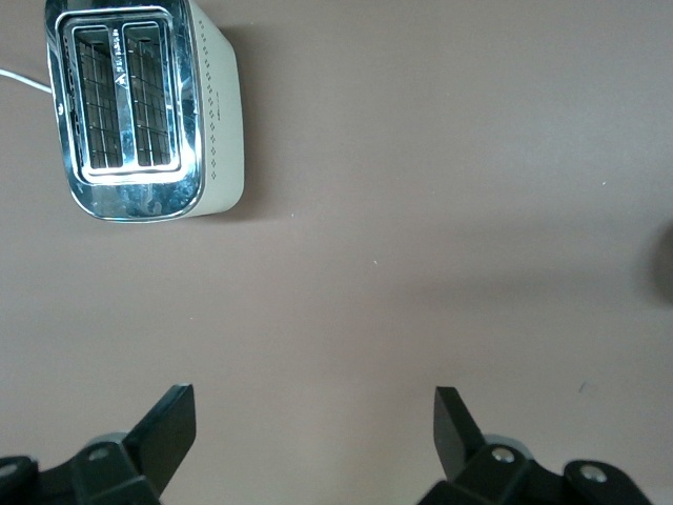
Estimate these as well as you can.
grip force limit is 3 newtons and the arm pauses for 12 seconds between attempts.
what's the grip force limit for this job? the grip force limit is 3 newtons.
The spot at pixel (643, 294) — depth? The spot at pixel (643, 294) sits 23.3in from the camera.
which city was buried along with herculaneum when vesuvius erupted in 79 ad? pompeii was buried in that eruption too.
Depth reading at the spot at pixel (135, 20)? From the viewpoint of this photo, the spot at pixel (135, 20) is 16.0in away.
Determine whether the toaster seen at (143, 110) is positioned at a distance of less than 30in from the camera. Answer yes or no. yes
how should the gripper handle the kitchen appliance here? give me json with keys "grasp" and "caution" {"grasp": "close gently on the pale outer sides and keep out of the slots", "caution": "make sure it's unplugged and cool, and don't tug on the cord"}
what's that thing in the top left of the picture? it's a two-slot toaster with a shiny metal top and a pale body.
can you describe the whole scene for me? a toaster with a chrome top sits on a plain greyish-beige surface, with a white cord running off to the left. two black gripper fingers poke in from the bottom, and a dark shadow shows at the right edge. the rest of the surface is mostly bare apart from a few tiny specks.
